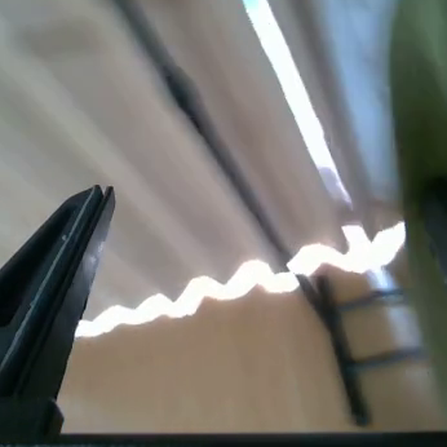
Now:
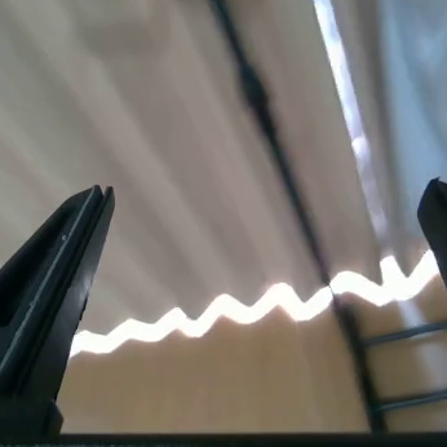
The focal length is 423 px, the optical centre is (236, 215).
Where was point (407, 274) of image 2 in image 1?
[371, 240]
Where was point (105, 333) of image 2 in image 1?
[91, 319]
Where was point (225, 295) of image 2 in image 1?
[201, 276]
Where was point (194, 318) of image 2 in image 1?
[174, 299]
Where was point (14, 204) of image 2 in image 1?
out of view
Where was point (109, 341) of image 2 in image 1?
[96, 326]
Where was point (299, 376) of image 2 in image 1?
[277, 346]
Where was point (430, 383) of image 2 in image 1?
[398, 343]
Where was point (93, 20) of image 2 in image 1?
[26, 27]
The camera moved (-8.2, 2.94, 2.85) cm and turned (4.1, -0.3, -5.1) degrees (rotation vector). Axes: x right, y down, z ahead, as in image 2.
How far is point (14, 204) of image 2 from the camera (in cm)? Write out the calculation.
Match in image 1: out of view, so can't triangulate
Estimated depth ≈ 96.2 cm
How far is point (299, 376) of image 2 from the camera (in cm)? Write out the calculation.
Match in image 1: (277, 346)
Lens distortion: small
Corrected for the turn = (277, 346) rotated by (-4.1, 0.3, 5.1) degrees = (267, 383)
Shift in x = 267 - 299 = -32 px
Pixels from centre = 267 - 236 = 31 px
Depth = (focal length × move right - pixels from centre × move ahead) / shift = (423 × (-8.2) - 31 × 2.85) / (-32) = (-3468.6 - 88.35) / (-32) = -3556.95 / (-32) = 111.2 cm
